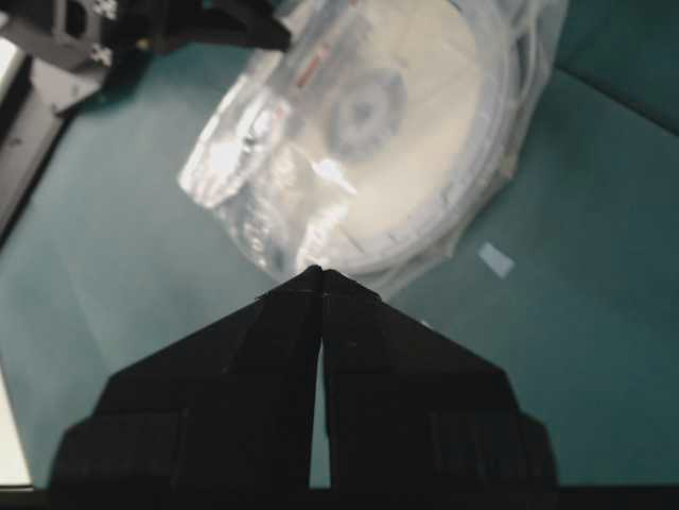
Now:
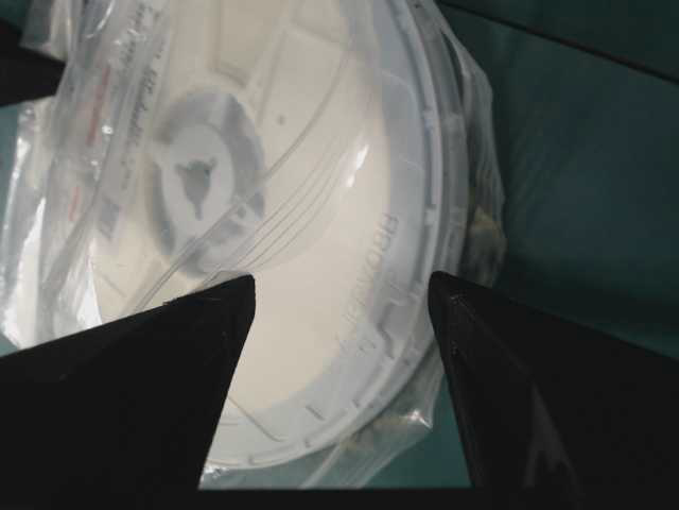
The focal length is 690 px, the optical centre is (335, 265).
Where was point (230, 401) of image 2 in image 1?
[341, 233]
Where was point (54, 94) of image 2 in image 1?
[284, 55]
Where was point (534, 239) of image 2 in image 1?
[533, 163]
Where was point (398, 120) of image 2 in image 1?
[485, 95]
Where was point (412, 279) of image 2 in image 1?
[468, 172]
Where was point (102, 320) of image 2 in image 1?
[269, 186]
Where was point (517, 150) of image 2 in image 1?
[538, 120]
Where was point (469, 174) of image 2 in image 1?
[511, 128]
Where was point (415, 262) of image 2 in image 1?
[472, 164]
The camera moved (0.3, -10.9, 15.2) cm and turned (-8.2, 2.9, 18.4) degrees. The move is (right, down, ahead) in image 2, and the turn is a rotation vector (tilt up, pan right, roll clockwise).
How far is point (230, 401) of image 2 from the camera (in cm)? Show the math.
Same point in image 1: (341, 233)
Lens distortion: small
Corrected for the turn = (341, 233) rotated by (8.2, -2.9, -18.4) degrees = (280, 140)
Disparity in y = 140 - 401 = -261 px
Pixels from centre = 140 - 265 = -125 px
Depth = (focal length * move down - pixels from centre * move ahead) / disparity = (690 * (-10.9) - (-125) * 15.2) / (-261) = (-7521 - (-1900)) / (-261) = -5621 / (-261) = 21.5 cm
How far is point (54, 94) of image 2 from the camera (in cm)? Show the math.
Same point in image 1: (284, 55)
Lens distortion: small
Corrected for the turn = (284, 55) rotated by (8.2, -2.9, -18.4) degrees = (161, -24)
Disparity in y = -24 - 94 = -118 px
Pixels from centre = -24 - 265 = -289 px
Depth = (focal length * move down - pixels from centre * move ahead) / disparity = (690 * (-10.9) - (-289) * 15.2) / (-118) = (-7521 - (-4392.8)) / (-118) = -3128.2 / (-118) = 26.5 cm
